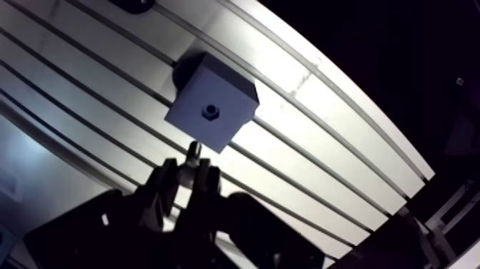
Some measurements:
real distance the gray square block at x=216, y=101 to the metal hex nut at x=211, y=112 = 2 cm
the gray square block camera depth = 28 cm
